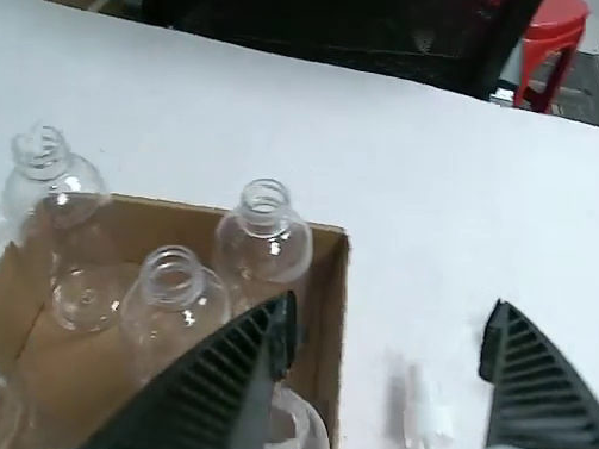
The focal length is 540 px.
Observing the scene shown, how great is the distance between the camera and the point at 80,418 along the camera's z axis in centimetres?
26.8

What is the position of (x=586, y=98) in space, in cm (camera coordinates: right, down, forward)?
(94.9, -41.8, 172.6)

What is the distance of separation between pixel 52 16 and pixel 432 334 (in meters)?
0.383

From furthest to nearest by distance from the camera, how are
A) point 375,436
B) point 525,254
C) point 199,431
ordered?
1. point 525,254
2. point 375,436
3. point 199,431

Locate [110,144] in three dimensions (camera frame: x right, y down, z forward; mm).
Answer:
(-125, -53, 367)

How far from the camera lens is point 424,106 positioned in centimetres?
43.1

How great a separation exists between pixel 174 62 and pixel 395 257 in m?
0.235

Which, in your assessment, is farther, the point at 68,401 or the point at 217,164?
the point at 217,164

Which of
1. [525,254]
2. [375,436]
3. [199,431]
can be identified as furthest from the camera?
[525,254]

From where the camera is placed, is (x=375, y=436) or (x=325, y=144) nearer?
(x=375, y=436)

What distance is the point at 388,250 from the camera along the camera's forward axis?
13.50 inches

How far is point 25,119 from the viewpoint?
14.79 inches

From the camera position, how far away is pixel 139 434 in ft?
0.280

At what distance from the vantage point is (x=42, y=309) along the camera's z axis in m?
0.298

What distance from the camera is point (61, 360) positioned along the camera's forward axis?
11.15 inches

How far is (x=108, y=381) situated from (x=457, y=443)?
17.7 centimetres

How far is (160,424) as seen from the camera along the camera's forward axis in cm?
8.8

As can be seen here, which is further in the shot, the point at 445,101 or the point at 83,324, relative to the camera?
the point at 445,101

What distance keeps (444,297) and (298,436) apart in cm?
18.1

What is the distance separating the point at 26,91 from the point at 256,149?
0.539 feet

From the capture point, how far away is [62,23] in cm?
44.1

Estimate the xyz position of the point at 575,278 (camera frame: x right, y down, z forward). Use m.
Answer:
(0.182, 0.035, 0.343)

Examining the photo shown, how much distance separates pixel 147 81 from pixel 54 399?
0.237 metres
